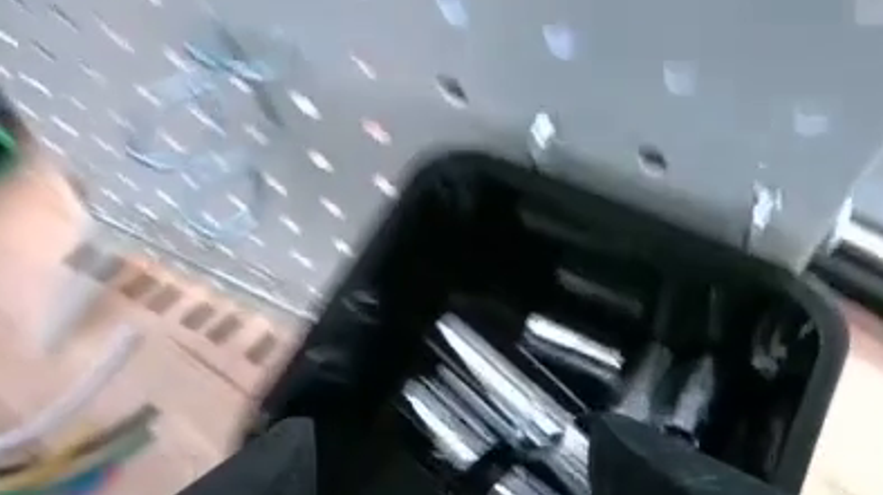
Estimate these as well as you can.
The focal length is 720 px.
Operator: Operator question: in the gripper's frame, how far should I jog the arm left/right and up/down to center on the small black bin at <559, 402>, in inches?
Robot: Go 1.3 inches right and 1.1 inches down.
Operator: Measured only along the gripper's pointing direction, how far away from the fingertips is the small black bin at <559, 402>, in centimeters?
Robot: Roughly 6.8 centimeters ahead of the tips.
